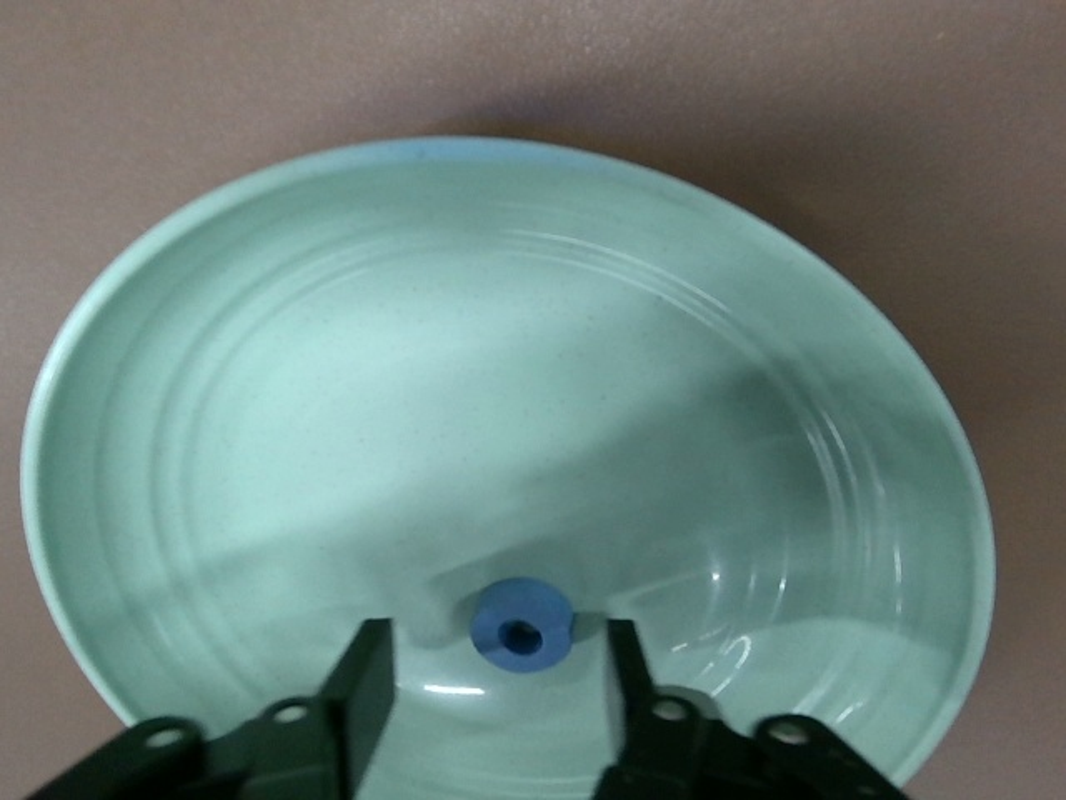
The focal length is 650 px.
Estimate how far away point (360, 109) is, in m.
0.12
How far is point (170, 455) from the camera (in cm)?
14.1
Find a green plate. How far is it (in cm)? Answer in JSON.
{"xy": [252, 417], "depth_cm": 14.1}
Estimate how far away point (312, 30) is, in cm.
11.2
